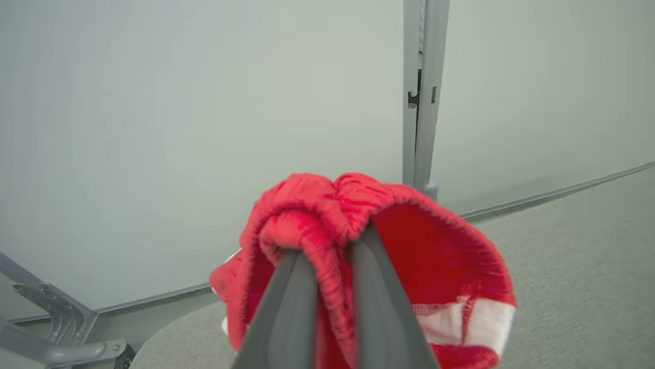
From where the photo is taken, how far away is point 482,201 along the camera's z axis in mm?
697

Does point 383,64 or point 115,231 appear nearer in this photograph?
point 383,64

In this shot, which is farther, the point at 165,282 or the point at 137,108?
the point at 165,282

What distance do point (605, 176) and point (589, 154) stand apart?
149 mm

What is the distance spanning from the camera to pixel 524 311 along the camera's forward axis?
0.917 ft

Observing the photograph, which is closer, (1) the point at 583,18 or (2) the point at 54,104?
(2) the point at 54,104

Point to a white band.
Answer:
(490, 324)

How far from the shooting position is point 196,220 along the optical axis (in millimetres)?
575

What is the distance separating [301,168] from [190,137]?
0.221 metres

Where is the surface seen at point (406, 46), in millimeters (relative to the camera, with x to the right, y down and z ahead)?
(139, -224, 433)

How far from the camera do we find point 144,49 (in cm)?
36.9

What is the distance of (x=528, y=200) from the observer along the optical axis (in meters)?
0.714

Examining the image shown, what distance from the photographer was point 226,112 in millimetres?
445

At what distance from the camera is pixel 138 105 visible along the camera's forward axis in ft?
1.353

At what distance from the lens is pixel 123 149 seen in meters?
0.452

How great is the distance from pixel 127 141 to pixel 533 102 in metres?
0.833

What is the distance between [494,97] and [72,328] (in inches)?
48.57

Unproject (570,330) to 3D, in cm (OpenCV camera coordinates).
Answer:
(26.6, 17.0, 25.4)
